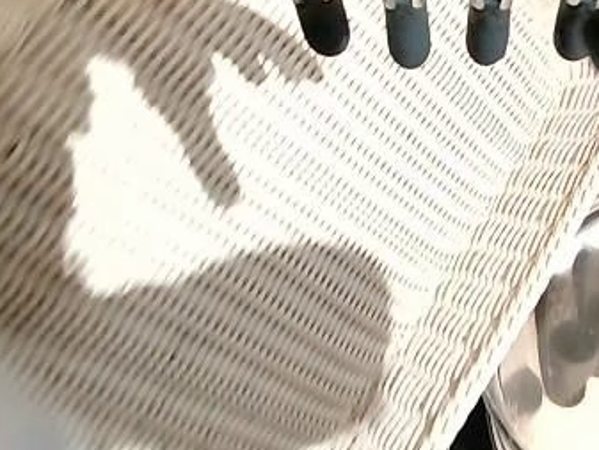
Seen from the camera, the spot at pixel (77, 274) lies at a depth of 28.8 centimeters.
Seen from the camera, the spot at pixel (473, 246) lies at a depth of 37.4 centimeters.
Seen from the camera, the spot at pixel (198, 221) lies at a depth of 30.1 centimeters.
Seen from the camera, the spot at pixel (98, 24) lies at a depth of 26.6 centimeters.
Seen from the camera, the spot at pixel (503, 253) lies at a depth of 35.4 centimeters.
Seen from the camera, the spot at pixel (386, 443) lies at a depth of 34.4 centimeters.
